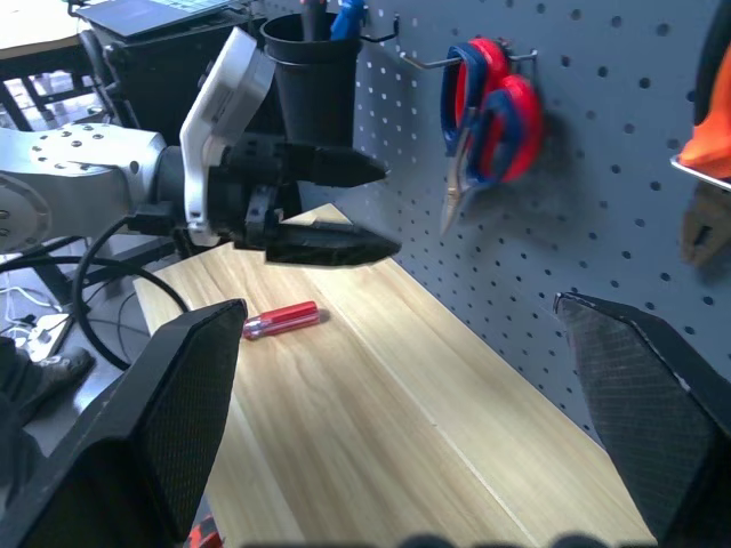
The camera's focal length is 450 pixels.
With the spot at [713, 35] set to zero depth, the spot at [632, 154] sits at 2.3 inches.
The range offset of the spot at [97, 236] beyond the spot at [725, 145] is 2.8 inches.
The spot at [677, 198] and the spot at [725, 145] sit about 1.8 inches from each other.
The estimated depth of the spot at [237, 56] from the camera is 8.1 inches.
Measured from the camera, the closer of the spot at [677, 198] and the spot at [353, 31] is the spot at [677, 198].
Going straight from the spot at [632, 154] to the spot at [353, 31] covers 8.6 inches.
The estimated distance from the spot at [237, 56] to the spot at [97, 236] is 5.2 inches.
